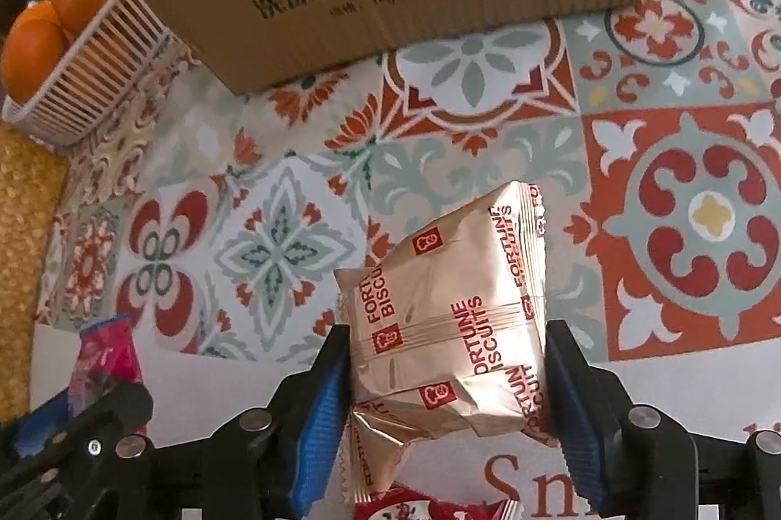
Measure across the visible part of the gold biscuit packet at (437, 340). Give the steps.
Real size ≈ 4.5 cm
Opposite edges: (351, 345), (543, 336)
Size in pixels = √((543 - 351)² + (345 - 336)²) = 192 px
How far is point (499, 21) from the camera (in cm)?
20.0
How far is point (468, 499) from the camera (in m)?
0.135
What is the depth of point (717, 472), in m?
0.062
